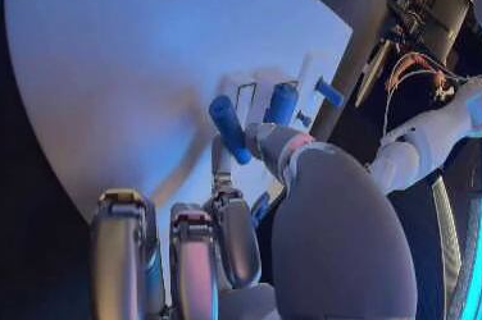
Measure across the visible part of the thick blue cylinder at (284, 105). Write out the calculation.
Real size: about 2.1 cm
Edge pixels: (270, 100), (293, 109)
Size in the image = sqrt((293 - 270)^2 + (109 - 100)^2) = 25 px
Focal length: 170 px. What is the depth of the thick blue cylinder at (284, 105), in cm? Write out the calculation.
Depth = focal length * real size / size in the image = 170 * 2.1 / 25 = 14.3 cm
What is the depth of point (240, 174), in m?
0.214
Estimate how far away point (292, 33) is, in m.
0.135
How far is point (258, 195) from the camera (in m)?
0.326
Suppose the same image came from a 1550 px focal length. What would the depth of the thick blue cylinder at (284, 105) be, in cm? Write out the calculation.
Depth = focal length * real size / size in the image = 1550 * 2.1 / 25 = 130.2 cm
